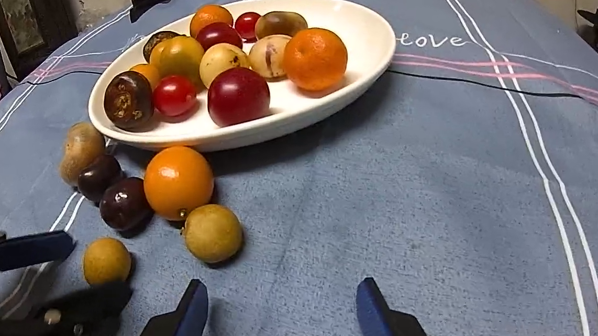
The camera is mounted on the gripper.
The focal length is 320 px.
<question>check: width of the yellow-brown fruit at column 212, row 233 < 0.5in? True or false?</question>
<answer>false</answer>
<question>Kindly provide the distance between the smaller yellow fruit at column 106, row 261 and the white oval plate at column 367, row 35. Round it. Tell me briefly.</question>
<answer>Best guess: 10in.</answer>
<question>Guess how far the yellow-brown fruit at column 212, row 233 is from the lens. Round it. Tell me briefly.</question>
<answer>Roughly 5in.</answer>
